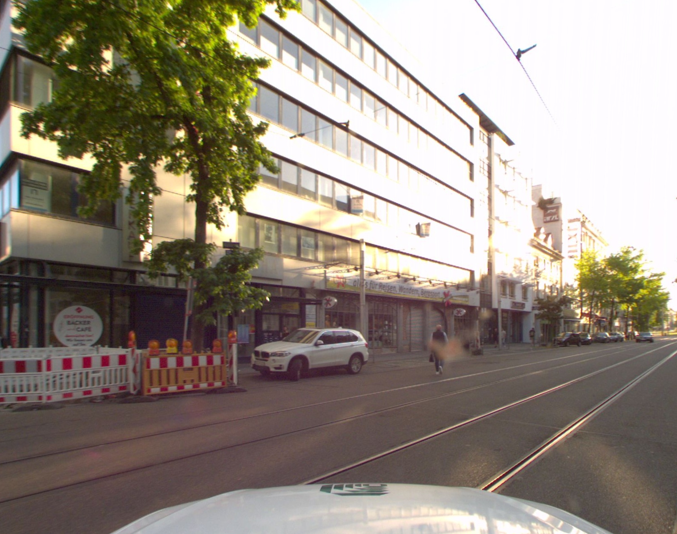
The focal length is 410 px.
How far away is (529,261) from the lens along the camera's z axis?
153ft

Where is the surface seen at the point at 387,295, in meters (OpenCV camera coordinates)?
(3.09, 1.79, 25.62)

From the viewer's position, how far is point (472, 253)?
35.8 m

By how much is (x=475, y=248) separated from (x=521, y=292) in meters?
12.5

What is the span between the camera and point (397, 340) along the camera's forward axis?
88.6ft

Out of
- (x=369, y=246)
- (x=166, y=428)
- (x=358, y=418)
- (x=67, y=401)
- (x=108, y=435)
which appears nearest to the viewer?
(x=108, y=435)

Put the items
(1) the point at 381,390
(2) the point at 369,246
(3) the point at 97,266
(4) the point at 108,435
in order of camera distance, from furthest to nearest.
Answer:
(2) the point at 369,246 > (3) the point at 97,266 > (1) the point at 381,390 > (4) the point at 108,435

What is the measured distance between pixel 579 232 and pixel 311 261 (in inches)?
1932

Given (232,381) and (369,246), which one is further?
(369,246)

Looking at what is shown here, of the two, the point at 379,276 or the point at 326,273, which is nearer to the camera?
the point at 326,273

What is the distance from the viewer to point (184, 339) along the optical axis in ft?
53.5

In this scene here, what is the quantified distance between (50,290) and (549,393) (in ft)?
46.9

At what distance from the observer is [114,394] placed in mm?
9604

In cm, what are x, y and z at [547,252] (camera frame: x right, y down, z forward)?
(2627, -161, 5168)

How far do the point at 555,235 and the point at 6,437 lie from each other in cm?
6390

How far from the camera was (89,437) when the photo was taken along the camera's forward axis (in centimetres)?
606

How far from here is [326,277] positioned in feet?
71.5

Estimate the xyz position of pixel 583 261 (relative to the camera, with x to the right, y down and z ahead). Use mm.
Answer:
(31302, -596, 52254)

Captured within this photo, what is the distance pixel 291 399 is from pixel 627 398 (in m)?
8.06

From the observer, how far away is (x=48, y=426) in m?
7.09

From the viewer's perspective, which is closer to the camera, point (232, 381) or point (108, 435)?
point (108, 435)

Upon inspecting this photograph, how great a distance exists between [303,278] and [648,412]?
15310 millimetres

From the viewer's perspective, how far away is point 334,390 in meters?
11.2
